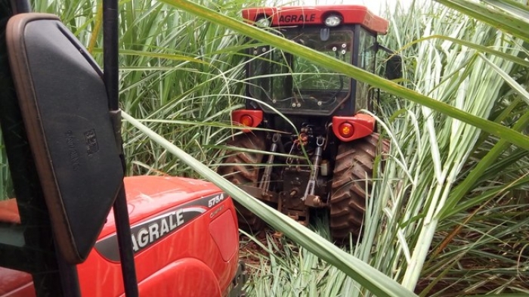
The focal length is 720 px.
Input: Find out if pixel <78, 227> is farther than 7 m from the camera
True or false?
Output: false
Input: Can you tell if the tractor hood located at <160, 197> is more than 2.2 m away from the camera? True or false?
Output: true
Input: How far would I have to move to get from the tractor hood located at <160, 197> to pixel <67, 57> in a straight line, in m? A rough figure will do. Digits only.
Output: 1.1
Input: Where along the depth axis is pixel <33, 98>, counting from the camera, in m? A rough figure will do. Digits only.
Output: 2.9
Input: Checking: how far is pixel <451, 169> from my camera right now, in m? A rough figure will do. Digits only.
Output: 4.0
Input: Quick sanity check: pixel <67, 57> more than 1 m out from the camera? True or false?
Output: true
Input: Next, the distance between pixel <78, 227> and pixel <33, 98>. Use m. A rough figure will do. Digits only.
Output: 0.6
